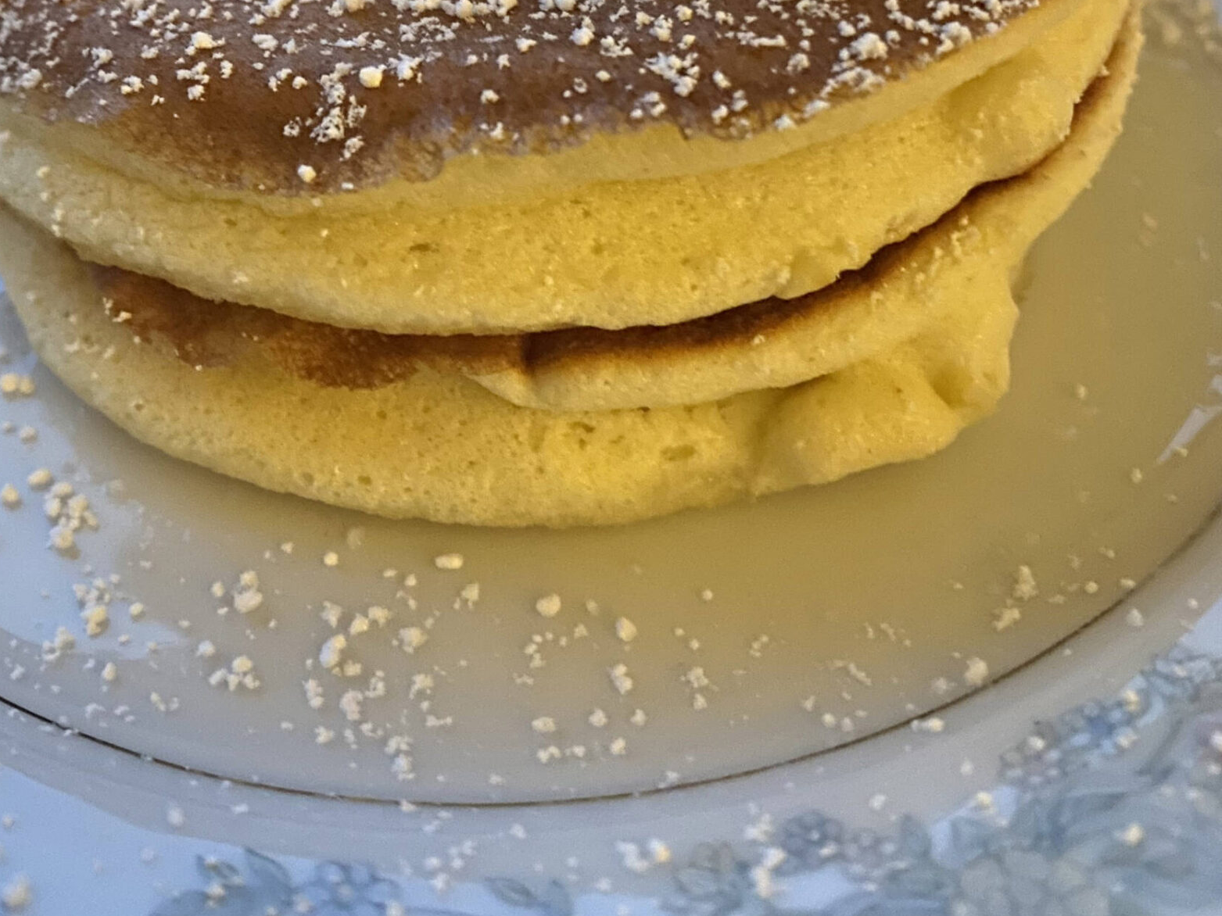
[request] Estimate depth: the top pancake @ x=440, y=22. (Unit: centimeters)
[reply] Estimated at 19 cm.
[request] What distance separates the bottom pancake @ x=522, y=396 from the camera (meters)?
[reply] The bottom pancake @ x=522, y=396 sits about 0.19 m away.
